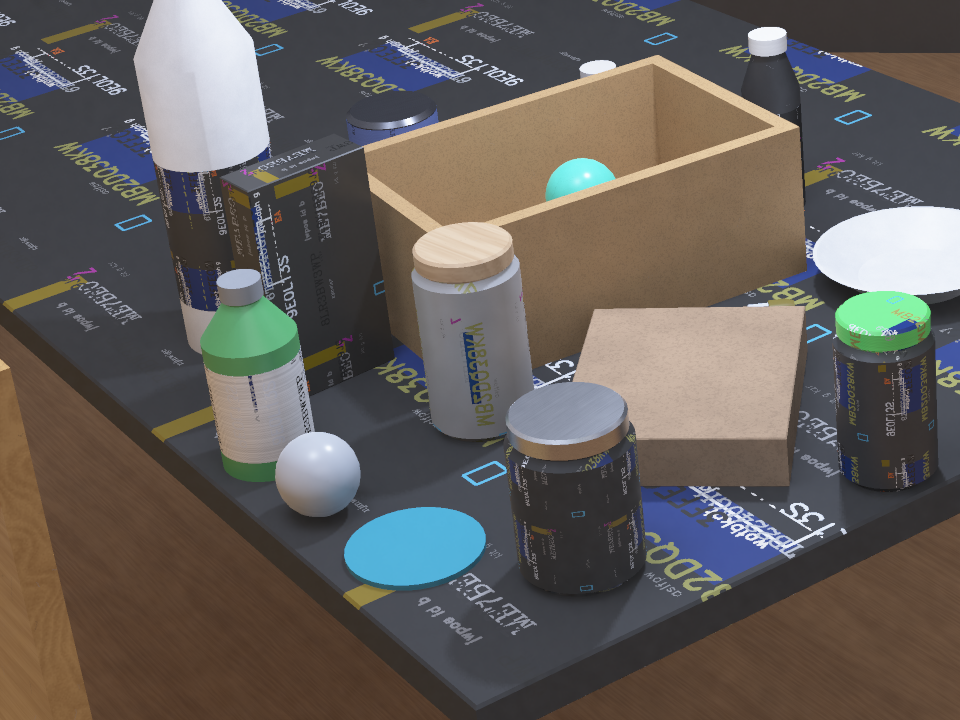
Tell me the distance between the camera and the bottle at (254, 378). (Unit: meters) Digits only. 1.61
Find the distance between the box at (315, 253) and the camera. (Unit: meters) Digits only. 1.70
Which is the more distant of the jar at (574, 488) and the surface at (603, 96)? surface at (603, 96)
